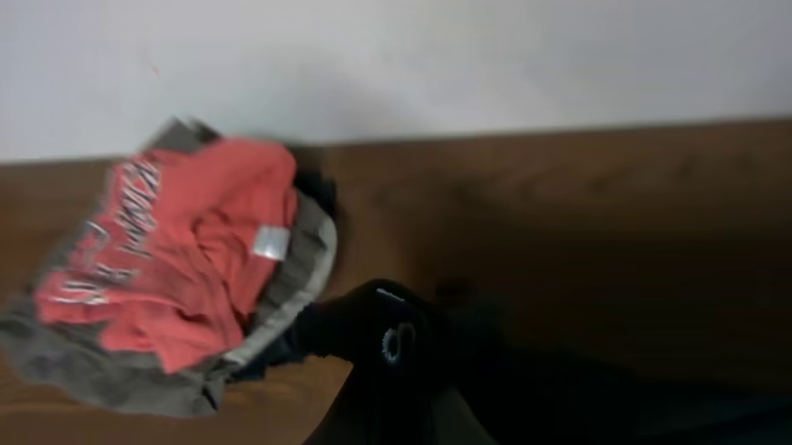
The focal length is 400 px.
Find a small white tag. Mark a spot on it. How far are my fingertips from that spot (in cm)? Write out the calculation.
Where the fingertips would meet: pixel (395, 365), depth ≈ 9.5 cm
Small white tag: pixel (270, 245), depth ≈ 40.9 cm
Forward = object depth − fingertip depth = 40.9 − 9.5 = 31.4 cm
Right of the fingertips ≈ -13.0 cm
Down from the fingertips ≈ -1.1 cm
Distance = √(forward² + right² + down²) = √(31.4² + (-13.0)² + (-1.1)²) = 34.0 cm
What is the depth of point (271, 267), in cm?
40.6
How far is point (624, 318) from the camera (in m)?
0.48
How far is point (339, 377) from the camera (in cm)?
45.3
